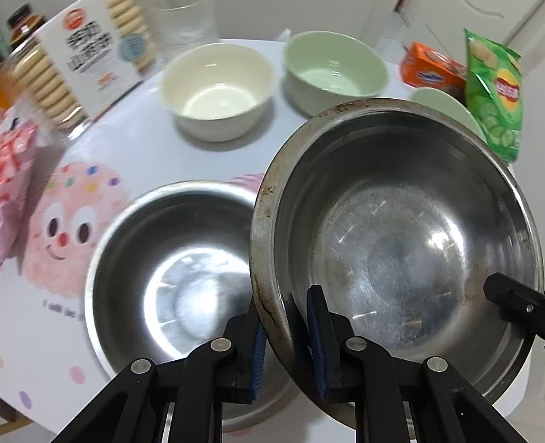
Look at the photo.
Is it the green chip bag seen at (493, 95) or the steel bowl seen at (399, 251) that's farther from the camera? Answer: Farther: the green chip bag
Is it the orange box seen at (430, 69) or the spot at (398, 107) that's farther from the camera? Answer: Farther: the orange box seen at (430, 69)
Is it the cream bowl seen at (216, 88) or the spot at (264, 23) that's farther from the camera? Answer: Farther: the spot at (264, 23)
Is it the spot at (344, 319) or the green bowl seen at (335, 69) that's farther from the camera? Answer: Farther: the green bowl seen at (335, 69)
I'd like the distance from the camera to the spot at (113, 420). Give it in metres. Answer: 0.047 metres from the camera.
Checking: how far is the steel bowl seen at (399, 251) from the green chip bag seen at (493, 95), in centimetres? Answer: ~28.0 centimetres
